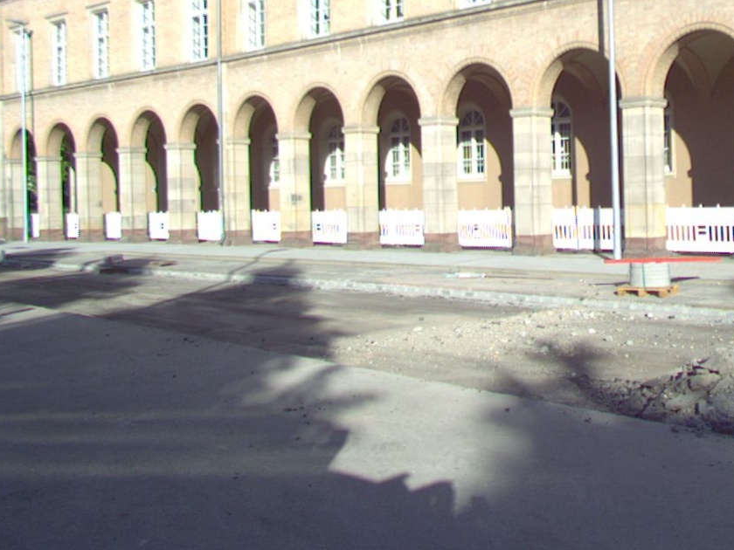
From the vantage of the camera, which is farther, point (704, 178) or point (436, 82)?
point (436, 82)

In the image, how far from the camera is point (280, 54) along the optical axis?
87.5 feet

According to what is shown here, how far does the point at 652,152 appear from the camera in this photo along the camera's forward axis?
17.6 m

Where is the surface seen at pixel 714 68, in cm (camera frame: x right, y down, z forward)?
(813, -469, 1926)

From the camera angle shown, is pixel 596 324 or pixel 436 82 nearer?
pixel 596 324

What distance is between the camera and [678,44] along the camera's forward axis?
56.0 ft

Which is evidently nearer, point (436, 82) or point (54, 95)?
point (436, 82)

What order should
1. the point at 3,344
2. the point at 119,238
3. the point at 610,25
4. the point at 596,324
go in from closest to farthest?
the point at 3,344 → the point at 596,324 → the point at 610,25 → the point at 119,238

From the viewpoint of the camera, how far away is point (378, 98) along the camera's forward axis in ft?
80.1

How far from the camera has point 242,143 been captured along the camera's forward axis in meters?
29.1

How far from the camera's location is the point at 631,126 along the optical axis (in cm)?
1776

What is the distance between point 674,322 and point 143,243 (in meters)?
25.3

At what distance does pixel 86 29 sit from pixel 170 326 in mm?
24968

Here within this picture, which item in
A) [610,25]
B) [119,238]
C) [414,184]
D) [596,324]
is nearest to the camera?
[596,324]

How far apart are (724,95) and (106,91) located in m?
23.4

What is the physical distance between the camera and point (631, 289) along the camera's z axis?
1341 centimetres

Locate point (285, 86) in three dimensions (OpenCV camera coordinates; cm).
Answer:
(-242, -551, 2660)

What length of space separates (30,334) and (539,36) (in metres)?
12.8

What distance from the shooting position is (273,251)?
26.3 m

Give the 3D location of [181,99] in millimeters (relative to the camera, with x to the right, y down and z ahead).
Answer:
(-6212, -5853, 30616)

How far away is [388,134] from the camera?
92.6 feet

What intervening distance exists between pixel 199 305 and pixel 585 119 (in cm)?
1170

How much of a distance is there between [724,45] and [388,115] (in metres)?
11.8
